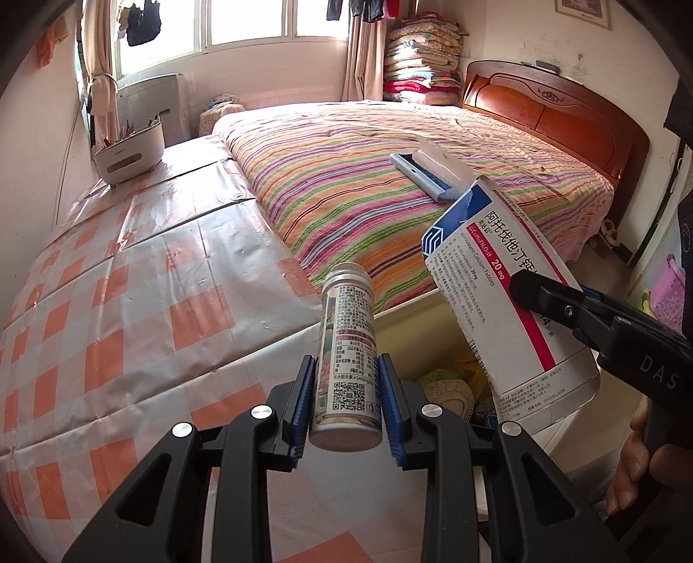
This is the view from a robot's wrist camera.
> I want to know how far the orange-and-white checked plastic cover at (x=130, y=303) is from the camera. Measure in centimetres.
20.9 centimetres.
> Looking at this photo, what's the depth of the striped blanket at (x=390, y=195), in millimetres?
346 millimetres.
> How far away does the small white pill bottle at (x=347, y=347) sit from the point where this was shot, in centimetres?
11.2 centimetres.
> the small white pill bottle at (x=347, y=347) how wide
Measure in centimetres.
2.5 centimetres.
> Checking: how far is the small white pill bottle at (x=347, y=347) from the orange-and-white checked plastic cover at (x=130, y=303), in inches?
9.6 inches.
